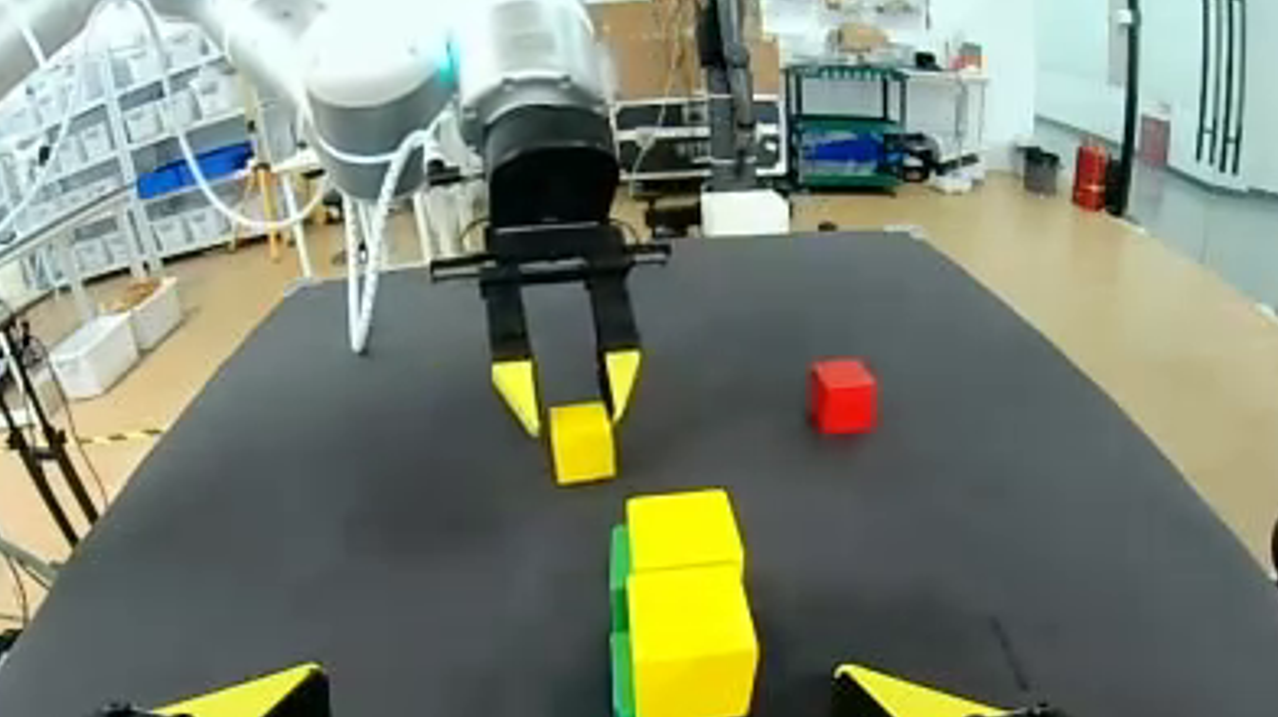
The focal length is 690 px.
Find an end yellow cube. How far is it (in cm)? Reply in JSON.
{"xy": [683, 526], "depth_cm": 19.3}
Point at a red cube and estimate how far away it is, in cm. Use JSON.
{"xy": [839, 386], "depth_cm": 36.7}
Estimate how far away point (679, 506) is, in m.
0.199
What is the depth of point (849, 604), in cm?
27.2
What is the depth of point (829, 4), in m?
3.632
